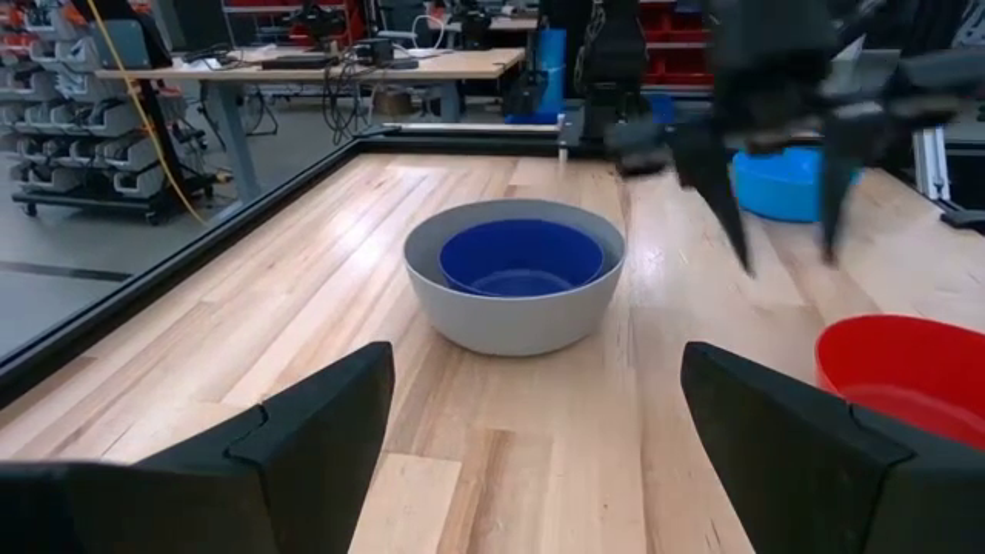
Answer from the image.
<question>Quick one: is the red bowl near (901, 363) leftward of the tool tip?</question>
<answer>Nope.</answer>
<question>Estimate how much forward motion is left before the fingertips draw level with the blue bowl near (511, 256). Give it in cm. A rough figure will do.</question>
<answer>29 cm.</answer>
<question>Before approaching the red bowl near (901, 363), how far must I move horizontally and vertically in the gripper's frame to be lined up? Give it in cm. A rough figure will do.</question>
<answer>23 cm right and 9 cm down.</answer>
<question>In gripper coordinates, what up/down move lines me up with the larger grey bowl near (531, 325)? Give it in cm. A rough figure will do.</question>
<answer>8 cm down.</answer>
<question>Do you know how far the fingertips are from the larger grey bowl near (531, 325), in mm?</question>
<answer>202 mm.</answer>
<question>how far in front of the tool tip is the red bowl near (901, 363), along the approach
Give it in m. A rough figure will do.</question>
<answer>0.16 m.</answer>
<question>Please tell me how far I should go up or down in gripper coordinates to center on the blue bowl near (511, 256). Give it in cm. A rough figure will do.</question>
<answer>6 cm down.</answer>
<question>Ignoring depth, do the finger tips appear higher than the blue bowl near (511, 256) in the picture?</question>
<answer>Nope.</answer>
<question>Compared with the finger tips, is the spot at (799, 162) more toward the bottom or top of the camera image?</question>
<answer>Top.</answer>
